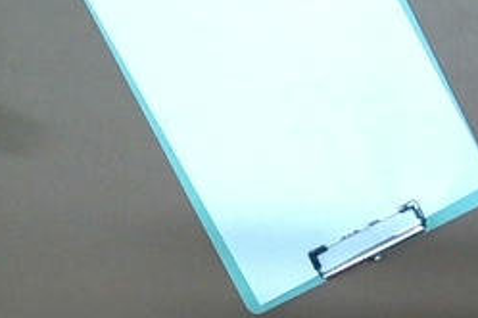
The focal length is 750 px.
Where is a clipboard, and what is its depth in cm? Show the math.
Pixel: (254, 16)
Opposite edges: (159, 141), (411, 15)
Apparent span = sqrt((411 - 159)^2 + (141 - 15)^2) = 282 px
Physical span ≈ 22.0 cm
Distance from the camera = focal length * physical span / apparent span = 750 * 22.0 / 282 = 58.5 cm
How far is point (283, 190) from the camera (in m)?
0.587
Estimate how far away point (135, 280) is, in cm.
59.9
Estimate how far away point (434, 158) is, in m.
0.582
